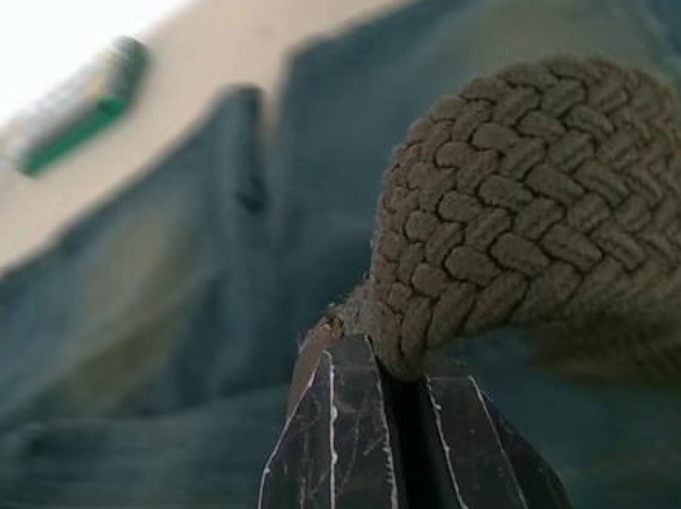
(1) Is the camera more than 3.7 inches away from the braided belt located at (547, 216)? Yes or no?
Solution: no
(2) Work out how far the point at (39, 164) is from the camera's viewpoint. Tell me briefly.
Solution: Its depth is about 23.4 inches.
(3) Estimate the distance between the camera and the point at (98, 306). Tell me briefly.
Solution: Maybe 14.2 inches.
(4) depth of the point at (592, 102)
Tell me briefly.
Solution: The point at (592, 102) sits about 2.9 inches away.
